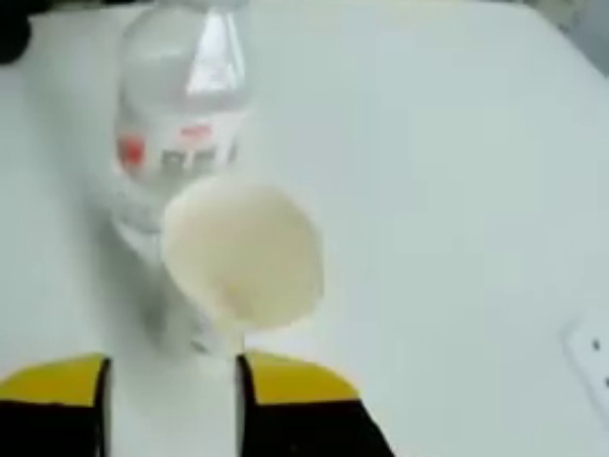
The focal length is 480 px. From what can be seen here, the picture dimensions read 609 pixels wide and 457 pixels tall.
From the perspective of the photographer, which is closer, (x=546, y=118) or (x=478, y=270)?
(x=478, y=270)

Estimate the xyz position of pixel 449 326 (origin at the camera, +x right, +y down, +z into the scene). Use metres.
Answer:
(0.096, 0.065, 0.300)

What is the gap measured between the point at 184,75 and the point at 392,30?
0.43 metres

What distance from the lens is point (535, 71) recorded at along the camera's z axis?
615mm

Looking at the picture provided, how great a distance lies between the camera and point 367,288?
0.30 metres

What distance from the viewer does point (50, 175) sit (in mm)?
262

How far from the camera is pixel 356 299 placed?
289 millimetres

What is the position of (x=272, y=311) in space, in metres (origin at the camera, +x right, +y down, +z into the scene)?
(-0.011, 0.031, 0.182)

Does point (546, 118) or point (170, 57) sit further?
point (546, 118)

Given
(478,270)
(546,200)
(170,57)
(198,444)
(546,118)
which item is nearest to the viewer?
(170,57)

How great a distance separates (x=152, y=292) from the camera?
0.24 m

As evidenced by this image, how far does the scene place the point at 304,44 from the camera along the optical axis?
1.458 ft

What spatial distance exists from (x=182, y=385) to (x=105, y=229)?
0.10 metres

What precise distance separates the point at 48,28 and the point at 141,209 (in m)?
0.24

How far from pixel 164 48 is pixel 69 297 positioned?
0.14 meters

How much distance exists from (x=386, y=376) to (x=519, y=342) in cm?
11.6

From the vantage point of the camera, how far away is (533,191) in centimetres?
42.5

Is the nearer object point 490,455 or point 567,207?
point 490,455

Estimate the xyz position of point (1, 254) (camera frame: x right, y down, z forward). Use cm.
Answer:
(-15.9, 1.9, 22.1)

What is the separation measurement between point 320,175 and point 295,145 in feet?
0.10

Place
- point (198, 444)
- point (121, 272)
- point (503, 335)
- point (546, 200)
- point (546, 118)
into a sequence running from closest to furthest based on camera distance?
point (198, 444)
point (121, 272)
point (503, 335)
point (546, 200)
point (546, 118)

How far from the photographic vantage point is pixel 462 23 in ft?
2.05

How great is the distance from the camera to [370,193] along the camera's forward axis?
347mm
